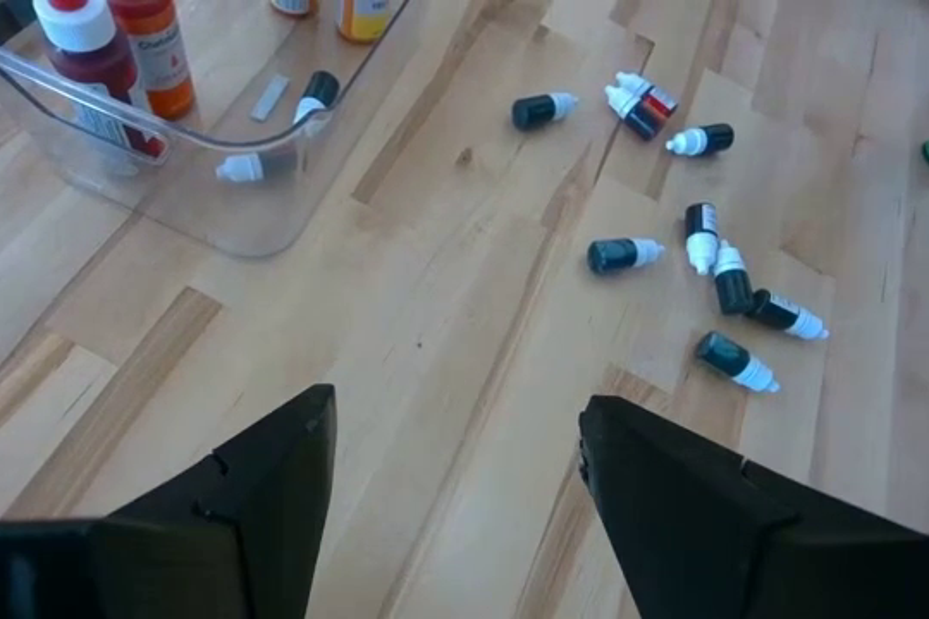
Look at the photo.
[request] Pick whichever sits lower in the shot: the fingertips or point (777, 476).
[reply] Point (777, 476) is lower in the shot.
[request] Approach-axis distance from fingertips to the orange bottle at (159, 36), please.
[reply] Around 209 millimeters to go.
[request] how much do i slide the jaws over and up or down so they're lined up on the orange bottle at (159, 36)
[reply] It needs 138 millimeters left and 92 millimeters up.
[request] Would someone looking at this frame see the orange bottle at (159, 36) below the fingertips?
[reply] No.
